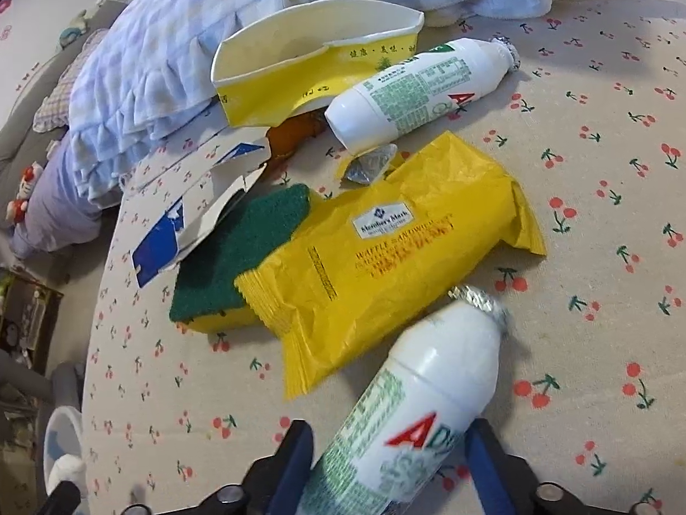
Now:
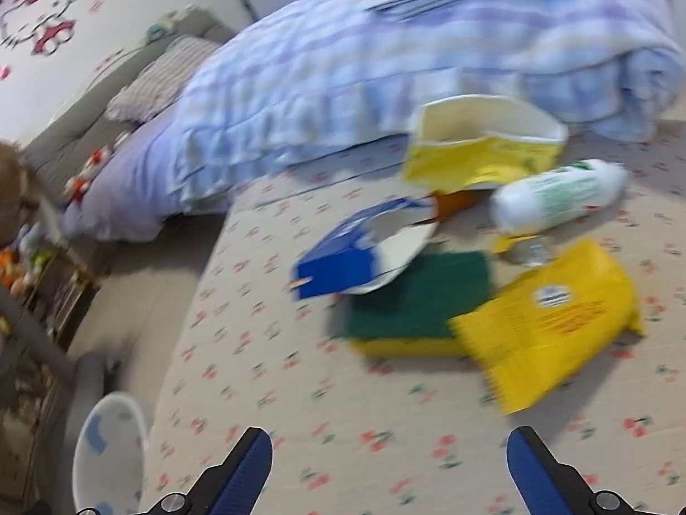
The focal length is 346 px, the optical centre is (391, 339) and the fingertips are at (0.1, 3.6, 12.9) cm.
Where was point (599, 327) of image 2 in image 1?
[439, 254]
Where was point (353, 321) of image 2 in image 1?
[176, 302]
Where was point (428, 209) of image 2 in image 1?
[263, 150]
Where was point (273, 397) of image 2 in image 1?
[149, 390]
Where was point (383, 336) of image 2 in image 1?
[201, 312]
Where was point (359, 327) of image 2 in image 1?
[180, 307]
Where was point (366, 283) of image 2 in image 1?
[172, 259]
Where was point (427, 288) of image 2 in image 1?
[239, 246]
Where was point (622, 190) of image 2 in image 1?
[509, 71]
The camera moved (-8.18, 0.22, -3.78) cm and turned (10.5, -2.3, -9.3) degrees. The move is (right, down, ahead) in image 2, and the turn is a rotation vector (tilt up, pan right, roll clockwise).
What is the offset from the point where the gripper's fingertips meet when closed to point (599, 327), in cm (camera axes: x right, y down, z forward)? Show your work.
In image 1: (439, 254)
Lens distortion: too large to triangulate
Estimated depth ≈ 15.2 cm
Right of the camera ≈ 10.5 cm
Down from the camera ≈ -0.6 cm
From the fingertips = (right, down, depth) - fingertips = (10.5, -0.6, 15.2) - (0.1, 3.6, 12.9) = (10.4, -4.2, 2.3) cm
Between the fingers? no
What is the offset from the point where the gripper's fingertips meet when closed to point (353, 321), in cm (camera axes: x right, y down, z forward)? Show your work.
In image 1: (176, 302)
Lens distortion: too large to triangulate
Estimated depth ≈ 20.2 cm
Right of the camera = (x - centre x) · depth / focal length = (353 - 391) · 20.2 / 346 = -2.2 cm
Down from the camera = (y - centre y) · depth / focal length = (321 - 339) · 20.2 / 346 = -1.1 cm
From the fingertips = (right, down, depth) - fingertips = (-2.2, -1.1, 20.2) - (0.1, 3.6, 12.9) = (-2.3, -4.7, 7.3) cm
Between the fingers? no
